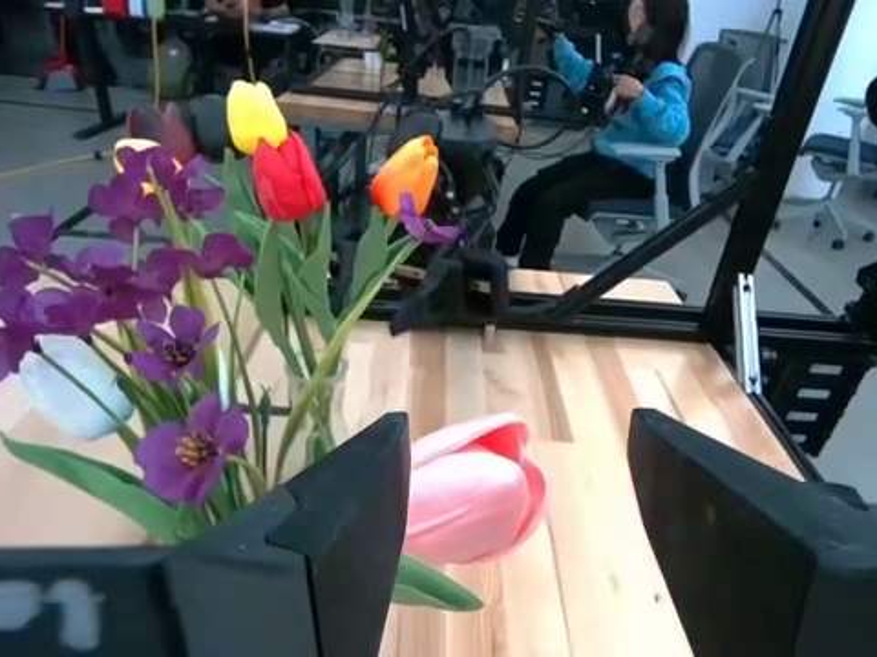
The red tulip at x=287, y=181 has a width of 0.03 metres.
